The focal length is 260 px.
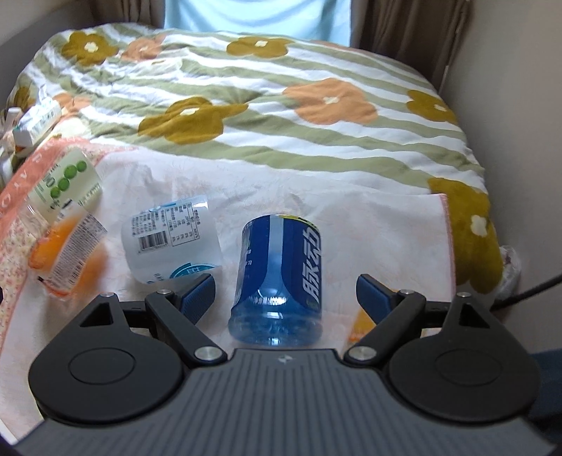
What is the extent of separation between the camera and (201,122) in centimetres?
60.7

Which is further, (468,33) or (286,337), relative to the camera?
(468,33)

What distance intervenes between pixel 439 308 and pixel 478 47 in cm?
122.0

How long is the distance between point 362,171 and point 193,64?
2.511 feet

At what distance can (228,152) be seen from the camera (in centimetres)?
54.9

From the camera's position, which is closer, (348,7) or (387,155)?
(387,155)

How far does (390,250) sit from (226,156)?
0.407m

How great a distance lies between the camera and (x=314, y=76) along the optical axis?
0.797m

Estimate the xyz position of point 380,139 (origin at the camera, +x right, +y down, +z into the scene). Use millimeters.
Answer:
(241, -191, 606)

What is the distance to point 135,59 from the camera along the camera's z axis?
0.887 meters

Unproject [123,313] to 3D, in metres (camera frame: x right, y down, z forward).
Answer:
(-0.058, 0.035, 0.076)

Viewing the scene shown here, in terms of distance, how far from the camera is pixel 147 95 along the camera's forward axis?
717 millimetres

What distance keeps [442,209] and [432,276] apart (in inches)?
3.67

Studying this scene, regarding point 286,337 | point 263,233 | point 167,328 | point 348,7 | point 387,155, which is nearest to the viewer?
point 167,328

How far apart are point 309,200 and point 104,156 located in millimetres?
282

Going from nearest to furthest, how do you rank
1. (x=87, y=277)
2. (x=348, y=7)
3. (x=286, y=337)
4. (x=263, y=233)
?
(x=286, y=337) → (x=263, y=233) → (x=87, y=277) → (x=348, y=7)

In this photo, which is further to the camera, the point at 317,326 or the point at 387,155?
the point at 387,155

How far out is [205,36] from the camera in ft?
3.117

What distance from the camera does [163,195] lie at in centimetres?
26.2

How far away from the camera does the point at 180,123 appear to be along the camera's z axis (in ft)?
1.963

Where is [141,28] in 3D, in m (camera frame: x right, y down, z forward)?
(-0.823, -1.083, 1.052)

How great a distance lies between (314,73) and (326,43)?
0.360m

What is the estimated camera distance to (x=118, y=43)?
0.929 meters
